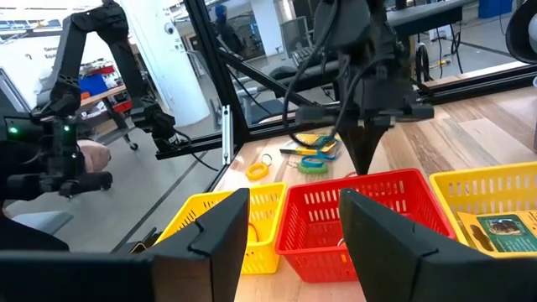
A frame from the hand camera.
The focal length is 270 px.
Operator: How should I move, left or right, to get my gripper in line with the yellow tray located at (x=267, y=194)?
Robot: left
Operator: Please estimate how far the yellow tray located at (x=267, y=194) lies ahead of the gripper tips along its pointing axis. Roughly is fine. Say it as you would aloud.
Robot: twenty-three centimetres
